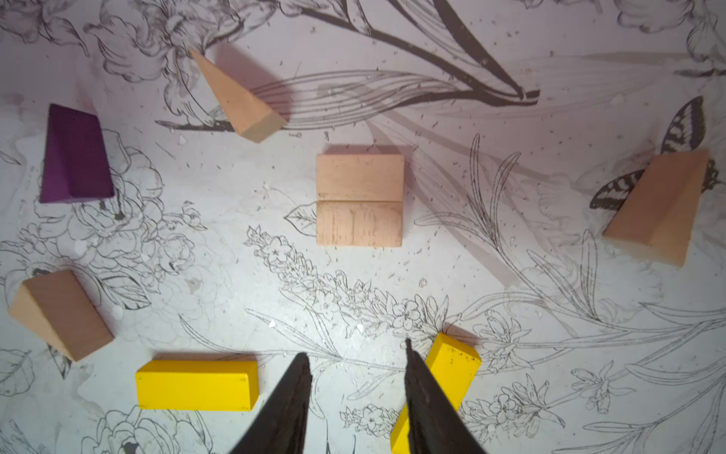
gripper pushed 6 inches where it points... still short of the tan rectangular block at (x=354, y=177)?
Nope
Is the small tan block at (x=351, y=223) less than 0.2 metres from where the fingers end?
Yep
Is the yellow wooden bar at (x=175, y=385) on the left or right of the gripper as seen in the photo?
Left
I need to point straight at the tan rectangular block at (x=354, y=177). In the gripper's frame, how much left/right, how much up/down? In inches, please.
0.2 inches to the left, then 1.4 inches up
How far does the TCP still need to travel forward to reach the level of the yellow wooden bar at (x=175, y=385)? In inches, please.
2.3 inches
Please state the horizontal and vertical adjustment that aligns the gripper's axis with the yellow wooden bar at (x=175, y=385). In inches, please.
5.6 inches to the left, then 4.1 inches down
